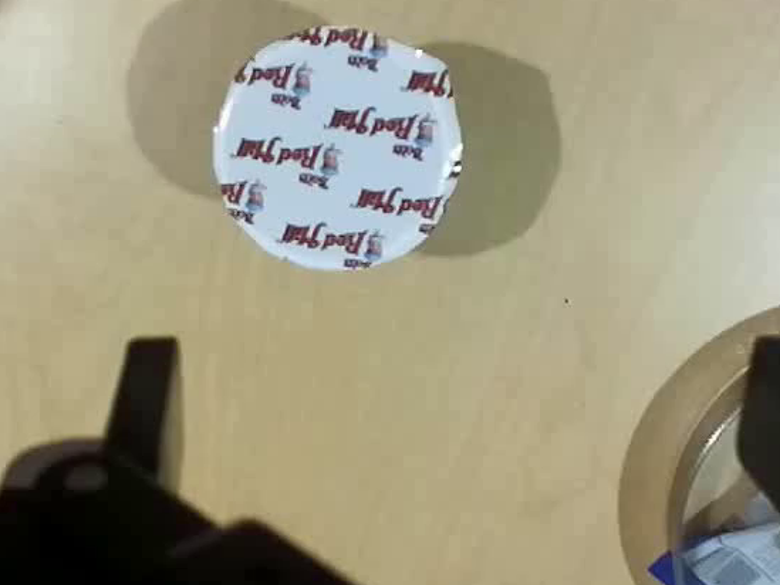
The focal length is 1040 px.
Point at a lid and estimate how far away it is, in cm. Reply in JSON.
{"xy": [340, 137], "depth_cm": 40.8}
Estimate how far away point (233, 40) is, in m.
0.487
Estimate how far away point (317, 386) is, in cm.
51.7
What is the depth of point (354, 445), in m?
0.521
